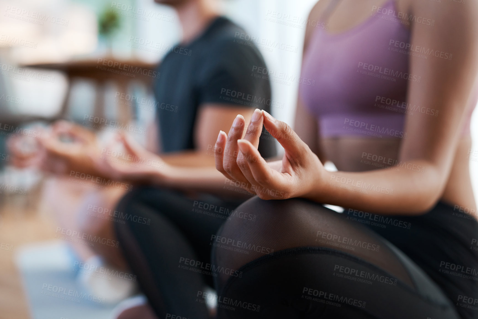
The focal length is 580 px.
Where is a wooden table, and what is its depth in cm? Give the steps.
Pixel: (101, 78)
Opposite edges: (22, 66), (152, 80)
Span in the image = sqrt((152 - 22)^2 + (80 - 66)^2) = 131 px
Real span ≈ 76.3 cm
Depth = focal length * real span / span in the image = 580 * 76.3 / 131 = 337.8 cm
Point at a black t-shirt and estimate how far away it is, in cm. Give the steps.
Pixel: (209, 82)
Opposite edges: (160, 129), (253, 43)
Span in the image = sqrt((253 - 160)^2 + (129 - 43)^2) = 127 px
Real span ≈ 39.3 cm
Depth = focal length * real span / span in the image = 580 * 39.3 / 127 = 179.5 cm
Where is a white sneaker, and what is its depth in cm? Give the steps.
Pixel: (104, 281)
Opposite edges: (79, 268), (131, 294)
Span in the image = sqrt((131 - 79)^2 + (294 - 268)^2) = 58 px
Real span ≈ 20.1 cm
Depth = focal length * real span / span in the image = 580 * 20.1 / 58 = 201.0 cm
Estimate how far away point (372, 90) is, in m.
1.28
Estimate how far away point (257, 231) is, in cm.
110.8
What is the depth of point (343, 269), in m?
1.10
